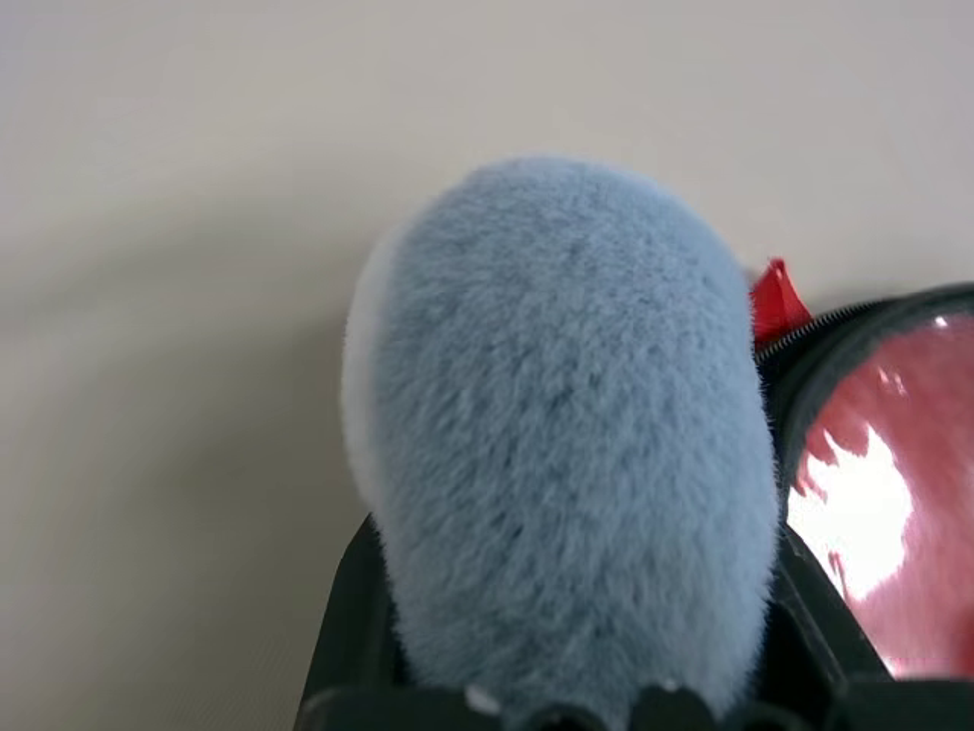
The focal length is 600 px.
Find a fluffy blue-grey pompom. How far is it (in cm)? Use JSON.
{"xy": [559, 445], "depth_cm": 5.6}
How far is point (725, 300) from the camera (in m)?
0.069
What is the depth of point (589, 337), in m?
0.060
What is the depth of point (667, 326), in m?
0.063
